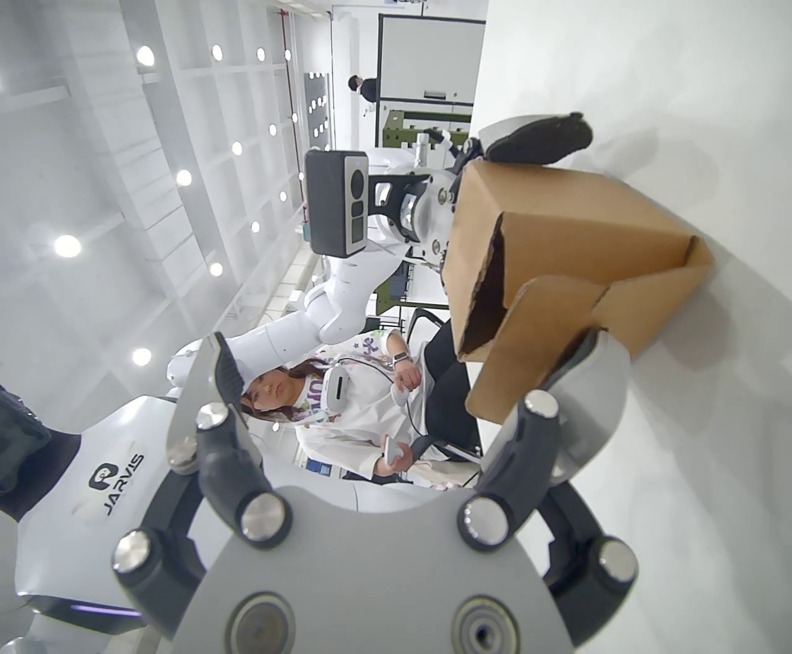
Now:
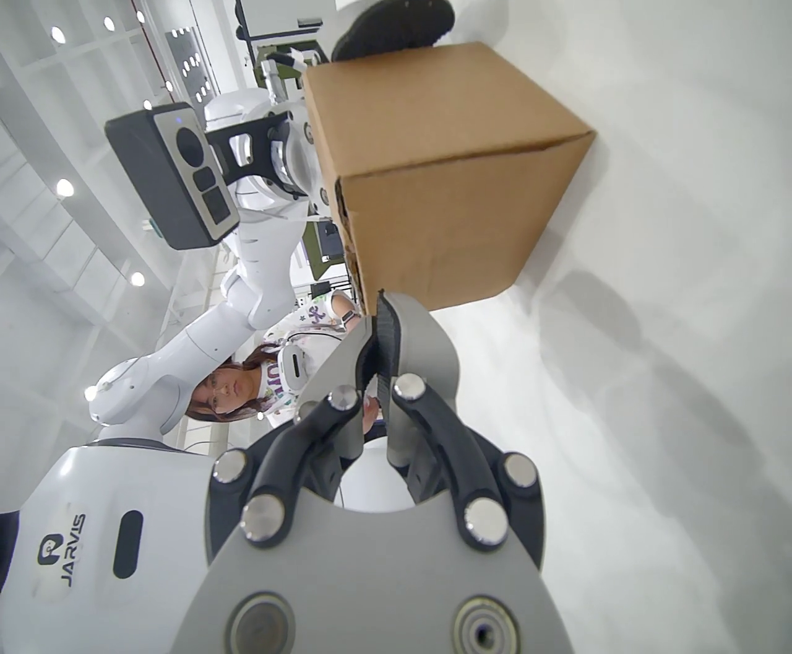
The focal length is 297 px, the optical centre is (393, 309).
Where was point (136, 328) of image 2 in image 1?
[200, 310]
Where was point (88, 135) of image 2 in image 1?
[216, 140]
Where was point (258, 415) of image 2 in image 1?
[284, 423]
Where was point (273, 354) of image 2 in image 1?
[320, 370]
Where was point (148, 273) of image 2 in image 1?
[226, 266]
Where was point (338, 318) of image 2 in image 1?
[389, 356]
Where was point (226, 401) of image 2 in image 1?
[266, 399]
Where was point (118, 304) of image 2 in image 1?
[193, 285]
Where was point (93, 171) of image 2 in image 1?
[211, 171]
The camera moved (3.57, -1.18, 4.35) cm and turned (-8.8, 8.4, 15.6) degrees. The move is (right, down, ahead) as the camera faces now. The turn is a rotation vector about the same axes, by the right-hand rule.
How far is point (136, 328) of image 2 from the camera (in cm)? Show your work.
Match in image 1: (200, 310)
Lens distortion: too large to triangulate
Depth ≈ 418.0 cm
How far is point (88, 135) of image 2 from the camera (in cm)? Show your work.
Match in image 1: (216, 140)
Lens distortion: too large to triangulate
Depth ≈ 370.3 cm
